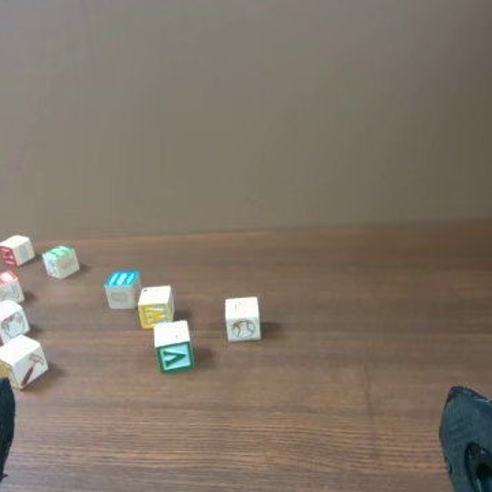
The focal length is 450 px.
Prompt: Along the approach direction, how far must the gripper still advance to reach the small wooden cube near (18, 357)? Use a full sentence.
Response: Looking down the gripper's axis, the fingertips are behind the small wooden cube near (18, 357) by 223 millimeters.

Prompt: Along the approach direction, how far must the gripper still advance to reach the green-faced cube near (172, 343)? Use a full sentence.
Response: Looking down the gripper's axis, the fingertips are behind the green-faced cube near (172, 343) by 229 millimeters.

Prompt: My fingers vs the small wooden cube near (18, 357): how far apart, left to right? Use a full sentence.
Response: To line the gripper up with the small wooden cube near (18, 357), it needs to move 177 millimeters left.

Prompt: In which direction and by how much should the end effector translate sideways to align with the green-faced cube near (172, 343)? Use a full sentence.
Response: The left-right offset of the green-faced cube near (172, 343) with respect to the end effector is 47 millimeters left.

